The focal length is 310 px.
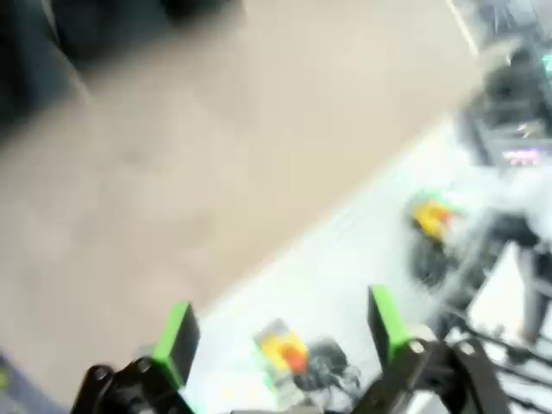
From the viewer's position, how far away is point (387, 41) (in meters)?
0.519

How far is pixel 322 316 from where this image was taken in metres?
0.689

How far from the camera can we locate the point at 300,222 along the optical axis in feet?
1.548

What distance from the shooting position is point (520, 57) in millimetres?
1602

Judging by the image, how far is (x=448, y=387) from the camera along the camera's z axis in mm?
82

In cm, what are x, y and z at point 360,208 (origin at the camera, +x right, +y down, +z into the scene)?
(19.0, -0.9, 69.9)

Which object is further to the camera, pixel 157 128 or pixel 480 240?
pixel 480 240

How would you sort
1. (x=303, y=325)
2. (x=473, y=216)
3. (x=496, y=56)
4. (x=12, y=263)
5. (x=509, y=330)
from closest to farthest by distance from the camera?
(x=12, y=263) → (x=303, y=325) → (x=473, y=216) → (x=496, y=56) → (x=509, y=330)

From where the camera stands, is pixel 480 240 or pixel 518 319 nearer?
pixel 480 240

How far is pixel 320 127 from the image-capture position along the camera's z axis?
1.541 ft

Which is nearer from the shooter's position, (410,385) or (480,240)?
(410,385)

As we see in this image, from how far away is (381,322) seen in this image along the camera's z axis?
0.113 m

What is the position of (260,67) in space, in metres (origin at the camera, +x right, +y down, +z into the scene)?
(-0.024, -0.207, 0.416)

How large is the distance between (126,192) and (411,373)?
36.5 centimetres

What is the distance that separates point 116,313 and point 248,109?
1.082 feet

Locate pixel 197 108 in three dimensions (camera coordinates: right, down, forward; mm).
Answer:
(-104, -135, 385)

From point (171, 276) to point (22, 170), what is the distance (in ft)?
0.791

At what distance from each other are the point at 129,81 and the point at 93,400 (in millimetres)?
371

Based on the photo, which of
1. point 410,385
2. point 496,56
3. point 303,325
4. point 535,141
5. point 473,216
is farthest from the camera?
point 535,141

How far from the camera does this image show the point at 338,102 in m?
0.480

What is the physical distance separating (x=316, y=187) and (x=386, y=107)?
0.703ft

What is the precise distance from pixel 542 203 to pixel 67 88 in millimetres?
885

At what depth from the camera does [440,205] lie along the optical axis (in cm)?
72.6
